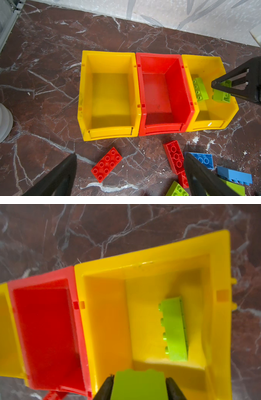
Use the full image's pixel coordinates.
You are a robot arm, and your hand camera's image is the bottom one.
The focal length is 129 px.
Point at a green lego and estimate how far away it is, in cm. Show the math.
Position in the image: (138, 392)
Endpoints: (110, 396), (167, 396)
Apparent span = 167 - 110 = 57 px
Actual span: about 3.3 cm
Depth = focal length * actual span / apparent span = 129 * 3.3 / 57 = 7.5 cm
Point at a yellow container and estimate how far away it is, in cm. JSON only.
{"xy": [220, 259], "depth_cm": 7.5}
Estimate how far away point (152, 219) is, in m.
0.16
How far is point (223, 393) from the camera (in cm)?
8.7
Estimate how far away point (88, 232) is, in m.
0.20
